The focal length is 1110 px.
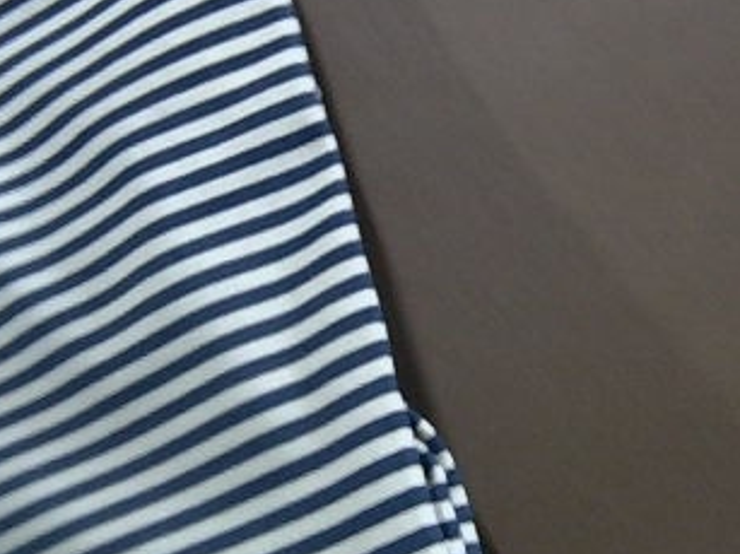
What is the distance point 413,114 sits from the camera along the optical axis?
0.720 ft

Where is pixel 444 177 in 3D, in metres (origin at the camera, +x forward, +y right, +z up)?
(0.217, 0.015, 0.020)

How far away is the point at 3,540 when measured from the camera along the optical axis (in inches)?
9.54

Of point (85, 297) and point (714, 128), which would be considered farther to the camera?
point (85, 297)

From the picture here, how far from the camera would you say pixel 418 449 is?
0.211m

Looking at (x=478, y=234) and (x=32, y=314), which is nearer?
(x=478, y=234)

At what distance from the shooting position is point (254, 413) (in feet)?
0.733

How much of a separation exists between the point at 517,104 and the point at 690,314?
52 mm

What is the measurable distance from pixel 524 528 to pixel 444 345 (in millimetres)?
38

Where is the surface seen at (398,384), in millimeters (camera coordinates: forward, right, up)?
(219, 6, -21)

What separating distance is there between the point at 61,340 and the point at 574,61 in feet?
0.401

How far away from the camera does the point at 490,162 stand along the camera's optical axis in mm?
215

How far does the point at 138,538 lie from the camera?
0.232 metres

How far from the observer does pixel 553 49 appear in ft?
0.697

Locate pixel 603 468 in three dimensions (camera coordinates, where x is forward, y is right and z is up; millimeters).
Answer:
(207, 44, -36)

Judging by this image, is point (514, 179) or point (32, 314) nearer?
point (514, 179)

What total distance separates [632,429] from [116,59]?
132 mm

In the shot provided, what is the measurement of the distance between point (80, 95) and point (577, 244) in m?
0.112

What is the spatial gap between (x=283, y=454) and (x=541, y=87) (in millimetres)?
88

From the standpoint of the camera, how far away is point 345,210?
0.721 ft

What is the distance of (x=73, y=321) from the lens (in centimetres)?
24.1
